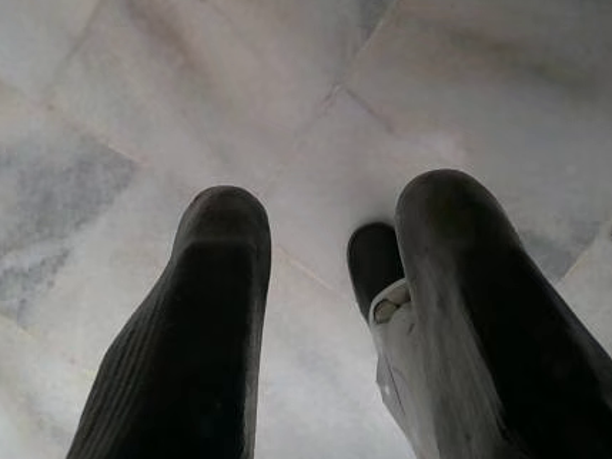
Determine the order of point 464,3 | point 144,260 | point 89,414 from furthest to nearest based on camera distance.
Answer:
point 144,260 → point 464,3 → point 89,414

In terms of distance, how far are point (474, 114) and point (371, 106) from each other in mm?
112

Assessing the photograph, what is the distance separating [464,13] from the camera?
605 mm

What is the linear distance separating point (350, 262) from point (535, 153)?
0.234 m

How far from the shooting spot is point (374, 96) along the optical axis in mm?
624

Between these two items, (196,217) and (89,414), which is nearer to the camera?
(89,414)

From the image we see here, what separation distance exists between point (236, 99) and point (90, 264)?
0.261 meters

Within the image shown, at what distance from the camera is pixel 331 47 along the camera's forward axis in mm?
621

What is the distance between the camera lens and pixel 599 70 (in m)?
0.604

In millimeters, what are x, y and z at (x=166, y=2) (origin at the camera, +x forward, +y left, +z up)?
(629, 159, 258)

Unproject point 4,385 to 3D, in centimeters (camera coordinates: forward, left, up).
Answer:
(70.9, 37.0, -19.1)

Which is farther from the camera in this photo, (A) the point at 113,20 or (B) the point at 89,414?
(A) the point at 113,20

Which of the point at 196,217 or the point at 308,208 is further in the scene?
the point at 308,208

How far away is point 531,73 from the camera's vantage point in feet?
1.998

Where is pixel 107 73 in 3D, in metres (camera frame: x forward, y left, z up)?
(0.645, 0.230, 0.181)

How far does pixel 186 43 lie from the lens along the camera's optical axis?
63.3 cm

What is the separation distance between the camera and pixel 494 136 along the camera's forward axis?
2.037 feet

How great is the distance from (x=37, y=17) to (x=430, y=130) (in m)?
0.470

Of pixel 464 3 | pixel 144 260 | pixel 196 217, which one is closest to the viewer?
pixel 196 217

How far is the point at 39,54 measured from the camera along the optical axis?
2.128 ft

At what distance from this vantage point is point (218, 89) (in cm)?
63.7

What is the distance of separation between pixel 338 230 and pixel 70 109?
34.2 centimetres

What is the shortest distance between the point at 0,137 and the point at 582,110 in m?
0.663
